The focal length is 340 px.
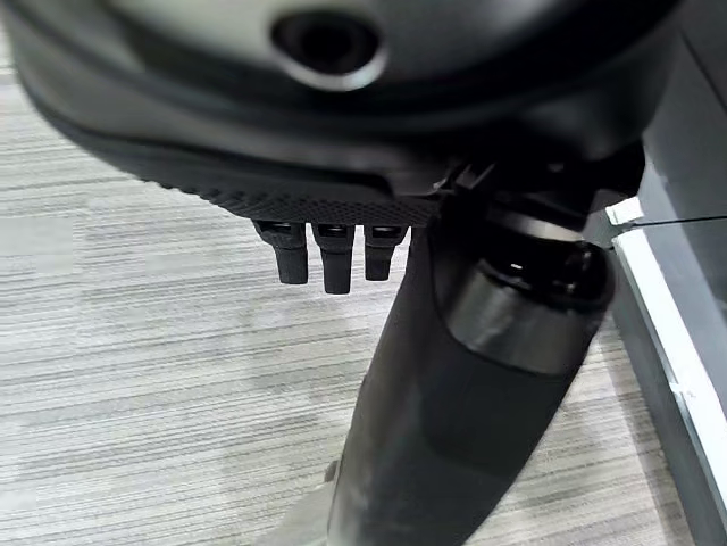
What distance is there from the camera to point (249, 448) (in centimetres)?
55.2

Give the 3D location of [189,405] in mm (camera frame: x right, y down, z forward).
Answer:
(-313, 195, 564)

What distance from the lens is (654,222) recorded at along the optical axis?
21.70 inches

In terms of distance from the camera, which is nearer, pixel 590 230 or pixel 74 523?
pixel 74 523

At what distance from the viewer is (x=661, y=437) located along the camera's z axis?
607 mm

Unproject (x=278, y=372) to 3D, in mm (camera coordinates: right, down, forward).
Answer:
(-174, 148, 590)

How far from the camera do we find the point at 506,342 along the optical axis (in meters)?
0.06

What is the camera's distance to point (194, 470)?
53.8 centimetres

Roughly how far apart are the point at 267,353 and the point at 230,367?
0.213ft

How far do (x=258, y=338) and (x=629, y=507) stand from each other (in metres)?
0.69

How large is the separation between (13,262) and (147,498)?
48.5 cm

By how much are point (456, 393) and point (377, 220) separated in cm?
4.4

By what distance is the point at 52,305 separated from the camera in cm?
59.3

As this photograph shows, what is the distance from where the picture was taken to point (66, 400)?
55.1cm

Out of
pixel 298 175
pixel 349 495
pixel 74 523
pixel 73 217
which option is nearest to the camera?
pixel 298 175

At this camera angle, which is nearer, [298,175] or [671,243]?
[298,175]

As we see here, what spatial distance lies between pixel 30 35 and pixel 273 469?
612mm

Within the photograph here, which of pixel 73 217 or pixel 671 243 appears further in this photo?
pixel 73 217

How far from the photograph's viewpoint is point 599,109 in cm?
5.4

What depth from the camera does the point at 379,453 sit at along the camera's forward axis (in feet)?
0.29

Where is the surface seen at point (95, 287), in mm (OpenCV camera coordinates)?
(-503, 2, 608)

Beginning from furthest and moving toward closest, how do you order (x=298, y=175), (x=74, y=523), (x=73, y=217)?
1. (x=73, y=217)
2. (x=74, y=523)
3. (x=298, y=175)

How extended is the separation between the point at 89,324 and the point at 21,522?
1.004ft
